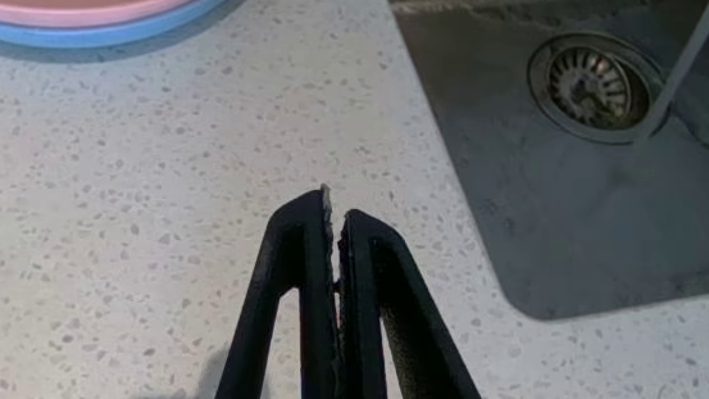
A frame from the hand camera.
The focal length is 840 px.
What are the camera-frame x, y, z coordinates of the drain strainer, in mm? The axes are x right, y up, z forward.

268, 148, 658

